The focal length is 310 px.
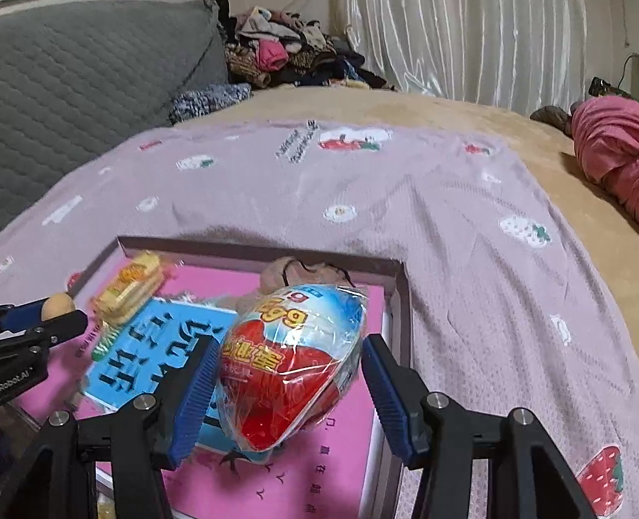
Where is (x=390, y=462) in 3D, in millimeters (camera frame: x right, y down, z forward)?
(42, 113, 141)

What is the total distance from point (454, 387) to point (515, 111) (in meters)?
2.650

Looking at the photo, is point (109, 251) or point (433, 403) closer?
point (433, 403)

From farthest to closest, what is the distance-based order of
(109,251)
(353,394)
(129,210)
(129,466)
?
1. (129,210)
2. (109,251)
3. (353,394)
4. (129,466)

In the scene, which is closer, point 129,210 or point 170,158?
point 129,210

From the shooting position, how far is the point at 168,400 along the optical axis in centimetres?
6.9

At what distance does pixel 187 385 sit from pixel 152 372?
0.524ft

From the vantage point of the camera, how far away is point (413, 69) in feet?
6.047

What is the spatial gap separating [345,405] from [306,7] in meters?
2.614

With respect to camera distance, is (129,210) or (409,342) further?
(129,210)

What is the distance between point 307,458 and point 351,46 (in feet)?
7.857

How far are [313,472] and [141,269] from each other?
0.738ft

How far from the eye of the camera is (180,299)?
25.9cm

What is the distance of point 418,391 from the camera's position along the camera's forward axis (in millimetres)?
79

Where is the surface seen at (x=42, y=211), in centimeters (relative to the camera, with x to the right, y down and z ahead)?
(-52.8, -9.6, 40.5)

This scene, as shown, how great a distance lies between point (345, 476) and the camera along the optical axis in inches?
5.72

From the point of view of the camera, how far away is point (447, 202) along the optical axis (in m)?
0.362

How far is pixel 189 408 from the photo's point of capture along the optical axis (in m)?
0.072

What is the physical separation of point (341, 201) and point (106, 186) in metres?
0.433

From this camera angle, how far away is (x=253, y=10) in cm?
138.2

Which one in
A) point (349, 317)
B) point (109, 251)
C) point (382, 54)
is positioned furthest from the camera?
point (382, 54)

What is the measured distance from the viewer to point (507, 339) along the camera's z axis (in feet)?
0.691

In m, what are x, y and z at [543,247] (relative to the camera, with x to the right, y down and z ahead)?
(0.271, -0.014, 0.298)
